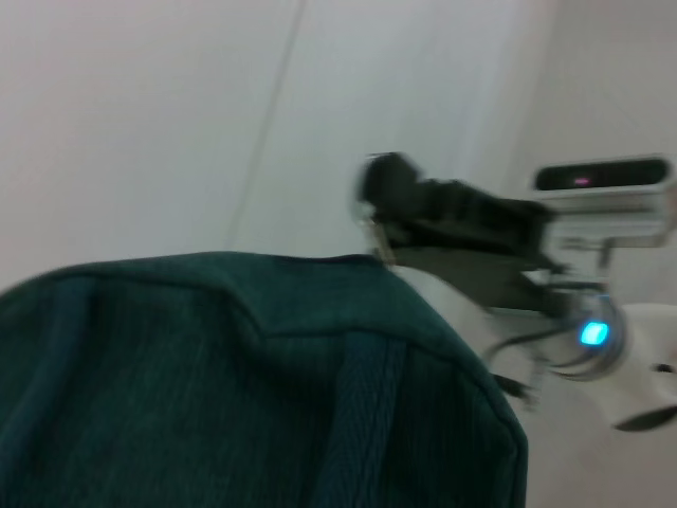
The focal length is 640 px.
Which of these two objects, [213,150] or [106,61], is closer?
[106,61]

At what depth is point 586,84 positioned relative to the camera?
1.384 meters

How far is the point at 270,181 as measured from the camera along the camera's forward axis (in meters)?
0.676

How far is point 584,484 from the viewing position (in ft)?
4.519

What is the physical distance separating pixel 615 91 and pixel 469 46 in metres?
0.502

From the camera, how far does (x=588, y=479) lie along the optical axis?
137.6 cm

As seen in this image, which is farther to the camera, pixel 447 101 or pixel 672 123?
pixel 672 123

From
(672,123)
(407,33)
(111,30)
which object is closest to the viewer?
(111,30)

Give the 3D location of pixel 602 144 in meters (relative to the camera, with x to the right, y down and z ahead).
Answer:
(0.572, -0.238, 1.374)

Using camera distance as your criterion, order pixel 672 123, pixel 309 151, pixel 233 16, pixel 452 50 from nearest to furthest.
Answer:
pixel 233 16
pixel 309 151
pixel 452 50
pixel 672 123

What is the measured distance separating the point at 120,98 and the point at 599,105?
1.165 meters

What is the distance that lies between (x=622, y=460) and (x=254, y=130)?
3.742 ft

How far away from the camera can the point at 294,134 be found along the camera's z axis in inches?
27.12

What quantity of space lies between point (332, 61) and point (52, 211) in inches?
14.47

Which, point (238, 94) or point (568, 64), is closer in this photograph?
point (238, 94)

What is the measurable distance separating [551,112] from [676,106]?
24.0 cm

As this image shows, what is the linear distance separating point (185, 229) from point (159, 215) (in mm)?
39

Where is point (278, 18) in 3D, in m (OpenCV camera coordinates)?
(-0.050, -0.225, 0.611)

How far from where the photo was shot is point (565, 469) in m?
1.391

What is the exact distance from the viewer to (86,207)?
486 mm

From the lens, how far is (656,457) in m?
1.339

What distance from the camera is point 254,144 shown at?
634 mm

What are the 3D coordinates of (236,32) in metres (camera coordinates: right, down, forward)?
(-0.084, -0.197, 0.568)
